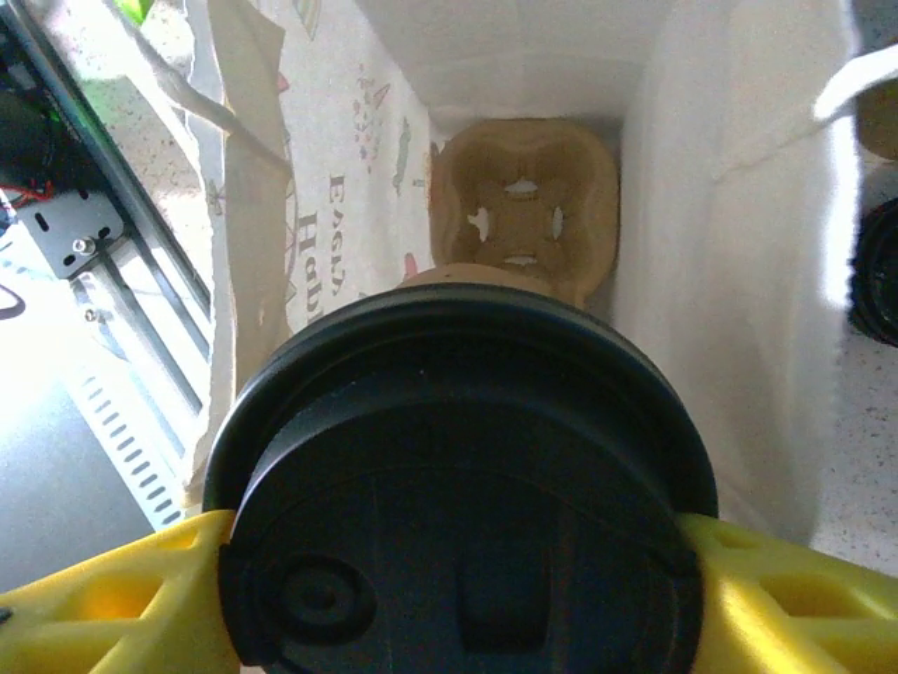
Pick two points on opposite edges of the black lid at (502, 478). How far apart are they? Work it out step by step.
True size: about 8.3 cm
Opposite edges: (208, 478), (712, 478)
Size in pixels = 712 - 208 = 504 px
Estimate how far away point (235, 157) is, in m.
0.122
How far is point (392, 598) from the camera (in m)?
0.080
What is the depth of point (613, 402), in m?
0.083
